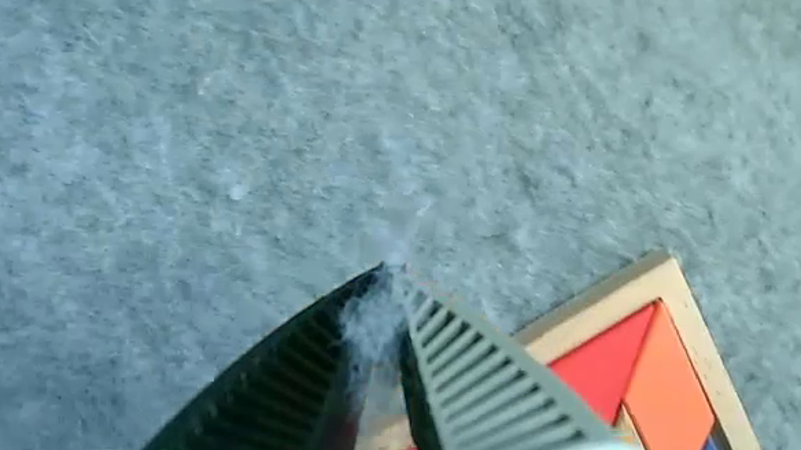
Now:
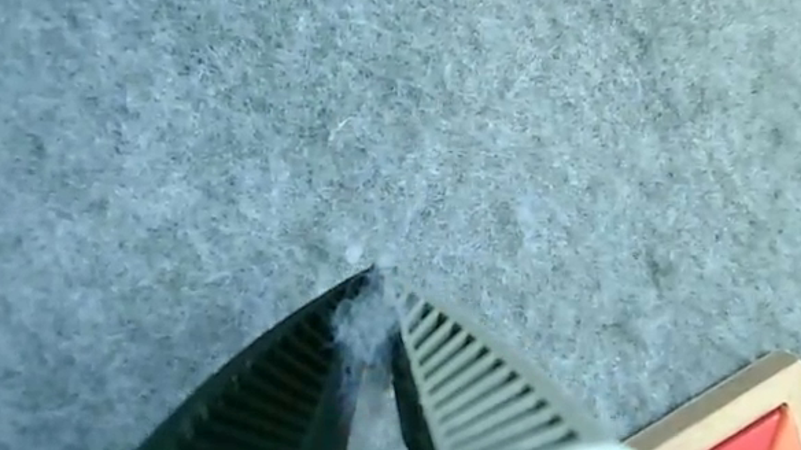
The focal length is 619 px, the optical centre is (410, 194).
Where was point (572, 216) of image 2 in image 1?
[439, 141]
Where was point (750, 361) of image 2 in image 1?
[632, 260]
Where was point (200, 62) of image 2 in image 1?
[76, 37]
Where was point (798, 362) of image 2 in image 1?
[672, 261]
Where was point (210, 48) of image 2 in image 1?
[82, 24]
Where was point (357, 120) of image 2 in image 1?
[223, 73]
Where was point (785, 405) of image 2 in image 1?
[659, 299]
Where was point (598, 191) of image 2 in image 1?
[462, 117]
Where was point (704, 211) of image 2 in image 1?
[573, 125]
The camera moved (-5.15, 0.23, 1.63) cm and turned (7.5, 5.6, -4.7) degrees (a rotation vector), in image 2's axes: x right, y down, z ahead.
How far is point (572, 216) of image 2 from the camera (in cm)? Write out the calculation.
In image 1: (439, 141)
Lens distortion: small
Corrected for the turn = (439, 141) rotated by (-7.5, -5.6, 4.7) degrees = (379, 222)
Shift in x = 379 - 572 = -193 px
Pixels from centre = 379 - 410 = -31 px
Depth = (focal length × move right - pixels from centre × move ahead) / shift = (619 × (-5.15) - (-31) × 1.63) / (-193) = (-3187.85 - (-50.53)) / (-193) = -3137.32 / (-193) = 16.3 cm
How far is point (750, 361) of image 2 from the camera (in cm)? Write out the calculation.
In image 1: (632, 260)
Lens distortion: small
Corrected for the turn = (632, 260) rotated by (-7.5, -5.6, 4.7) degrees = (561, 356)
Shift in x = 561 - 750 = -189 px
Pixels from centre = 561 - 410 = 151 px
Depth = (focal length × move right - pixels from centre × move ahead) / shift = (619 × (-5.15) - 151 × 1.63) / (-189) = (-3187.85 - 246.13) / (-189) = -3433.98 / (-189) = 18.2 cm
